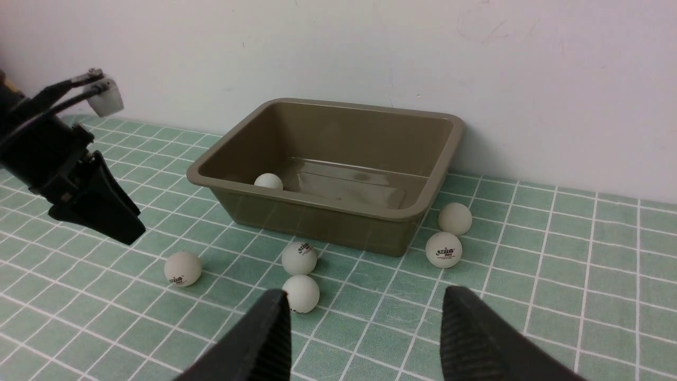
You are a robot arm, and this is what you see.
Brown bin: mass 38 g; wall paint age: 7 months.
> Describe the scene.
A brown open bin sits on a green surface with a white grid, with one pale ball inside it and several more around it. A white wall is behind it. Dark gripper fingers show at the bottom, and a dark mechanical device comes in from the left.
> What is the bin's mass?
38 g
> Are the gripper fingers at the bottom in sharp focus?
No, they're blurry
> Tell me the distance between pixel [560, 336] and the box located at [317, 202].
Best guess: 269 millimetres.
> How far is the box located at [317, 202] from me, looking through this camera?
Roughly 512 millimetres.
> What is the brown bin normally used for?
Holding or storing things
